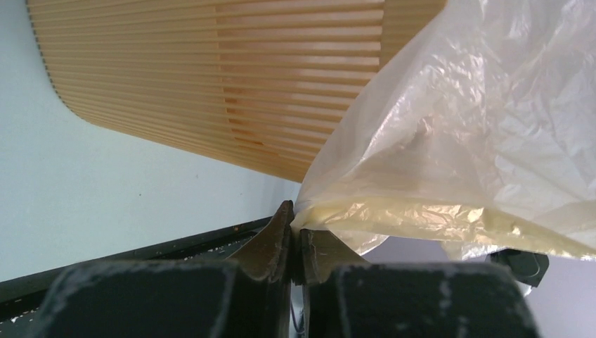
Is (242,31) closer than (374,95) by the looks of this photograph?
No

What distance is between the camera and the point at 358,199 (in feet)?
0.40

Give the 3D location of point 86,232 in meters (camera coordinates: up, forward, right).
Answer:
(-0.063, 0.302, -0.215)

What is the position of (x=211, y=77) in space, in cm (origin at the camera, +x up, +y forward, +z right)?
(4.9, 15.8, -4.6)

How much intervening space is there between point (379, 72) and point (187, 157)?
1.135ft

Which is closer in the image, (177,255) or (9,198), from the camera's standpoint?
(9,198)

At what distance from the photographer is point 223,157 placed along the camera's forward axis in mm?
199

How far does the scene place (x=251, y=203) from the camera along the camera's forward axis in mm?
573

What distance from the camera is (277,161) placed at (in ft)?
0.55

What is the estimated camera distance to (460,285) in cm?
3.2

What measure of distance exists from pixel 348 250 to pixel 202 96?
0.12 metres

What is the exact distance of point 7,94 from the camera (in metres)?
0.23

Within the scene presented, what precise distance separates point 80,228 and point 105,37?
198mm

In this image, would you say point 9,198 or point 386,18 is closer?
point 386,18

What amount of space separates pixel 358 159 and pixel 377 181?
0.01 metres

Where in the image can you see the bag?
(450, 140)

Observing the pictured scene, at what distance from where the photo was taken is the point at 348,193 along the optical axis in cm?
12.1

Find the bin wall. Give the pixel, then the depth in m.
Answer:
(231, 77), 0.153 m

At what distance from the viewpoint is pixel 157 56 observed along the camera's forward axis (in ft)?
0.57
